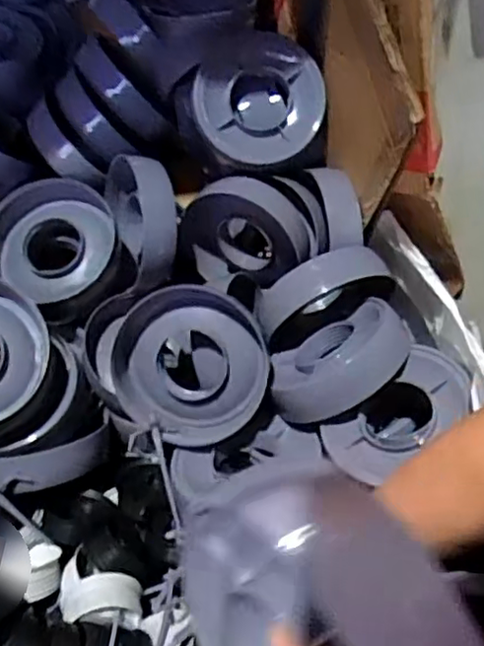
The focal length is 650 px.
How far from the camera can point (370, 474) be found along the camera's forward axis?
0.606 meters

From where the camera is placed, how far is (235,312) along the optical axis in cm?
64.9

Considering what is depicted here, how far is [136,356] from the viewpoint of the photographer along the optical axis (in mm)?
662

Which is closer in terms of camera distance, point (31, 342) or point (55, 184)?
point (31, 342)

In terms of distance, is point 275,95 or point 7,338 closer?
point 7,338

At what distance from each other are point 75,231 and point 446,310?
0.434 meters

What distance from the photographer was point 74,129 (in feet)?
2.670

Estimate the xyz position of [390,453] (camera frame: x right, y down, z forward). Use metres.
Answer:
(0.140, 0.123, 0.608)

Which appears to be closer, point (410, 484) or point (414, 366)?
point (410, 484)

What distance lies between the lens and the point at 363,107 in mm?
665

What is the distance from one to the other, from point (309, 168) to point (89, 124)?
0.892ft

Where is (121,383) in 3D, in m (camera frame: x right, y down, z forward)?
(-0.123, 0.062, 0.671)

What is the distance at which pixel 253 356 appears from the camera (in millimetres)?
656

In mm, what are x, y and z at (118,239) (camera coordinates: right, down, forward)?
(-150, -102, 802)

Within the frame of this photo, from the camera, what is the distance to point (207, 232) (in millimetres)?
805

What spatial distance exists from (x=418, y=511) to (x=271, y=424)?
0.305 meters

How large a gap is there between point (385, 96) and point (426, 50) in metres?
0.089

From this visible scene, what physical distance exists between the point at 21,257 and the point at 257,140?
0.298m

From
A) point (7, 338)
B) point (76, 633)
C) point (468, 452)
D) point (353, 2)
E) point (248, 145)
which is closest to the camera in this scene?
point (468, 452)

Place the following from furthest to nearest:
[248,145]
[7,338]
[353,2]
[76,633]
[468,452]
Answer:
[248,145] > [7,338] > [353,2] > [76,633] > [468,452]

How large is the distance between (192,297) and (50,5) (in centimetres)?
48.2

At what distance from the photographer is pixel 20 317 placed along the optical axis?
672 mm

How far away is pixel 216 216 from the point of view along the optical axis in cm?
76.5
